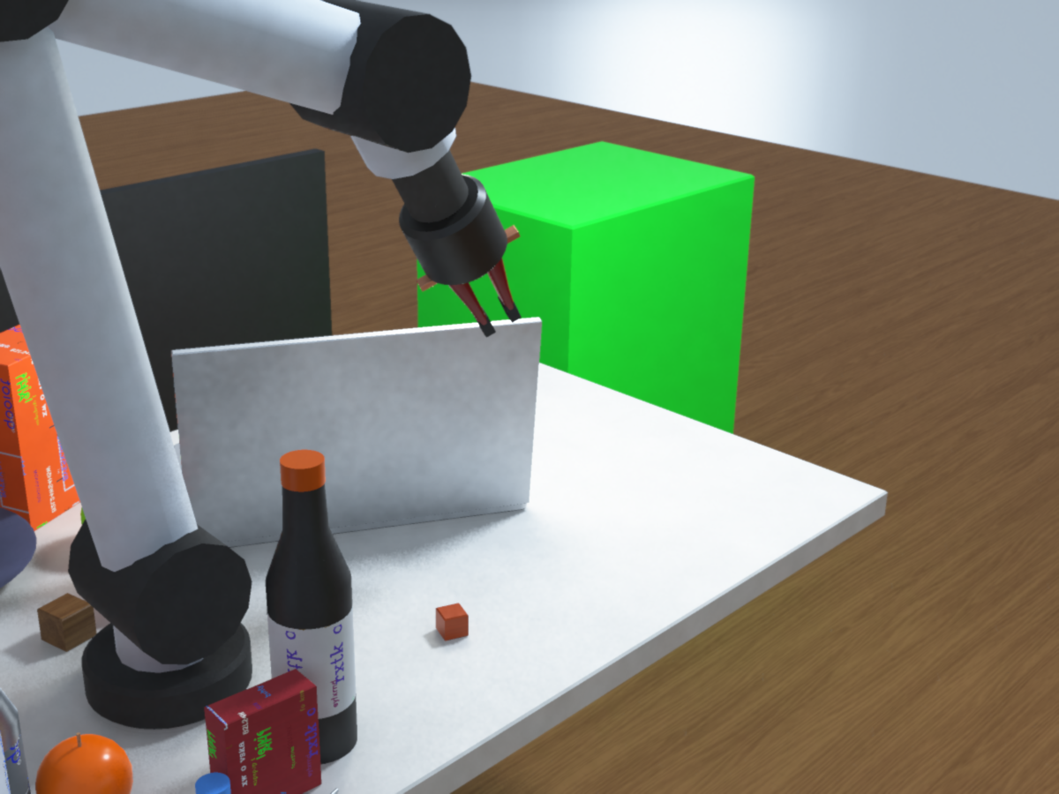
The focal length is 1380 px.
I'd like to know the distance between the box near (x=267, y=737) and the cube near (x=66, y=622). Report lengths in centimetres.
27 cm.

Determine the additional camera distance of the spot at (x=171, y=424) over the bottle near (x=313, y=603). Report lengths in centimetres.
92 cm.

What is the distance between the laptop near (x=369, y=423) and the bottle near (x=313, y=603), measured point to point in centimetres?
33 cm.

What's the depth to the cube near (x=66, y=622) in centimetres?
111 cm.

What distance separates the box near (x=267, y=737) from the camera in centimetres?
93 cm.

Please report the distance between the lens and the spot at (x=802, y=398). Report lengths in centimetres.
324 cm.

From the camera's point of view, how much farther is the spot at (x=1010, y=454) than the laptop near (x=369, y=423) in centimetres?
172 cm.

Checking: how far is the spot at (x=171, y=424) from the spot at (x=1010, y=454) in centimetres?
189 cm.

